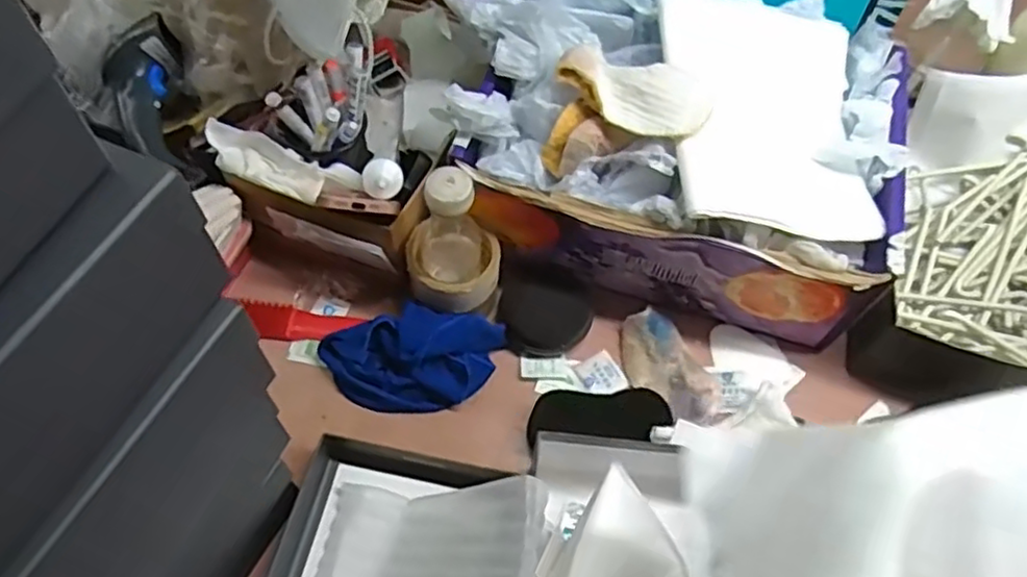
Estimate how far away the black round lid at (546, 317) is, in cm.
70.7
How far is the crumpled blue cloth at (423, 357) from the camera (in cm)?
66.8
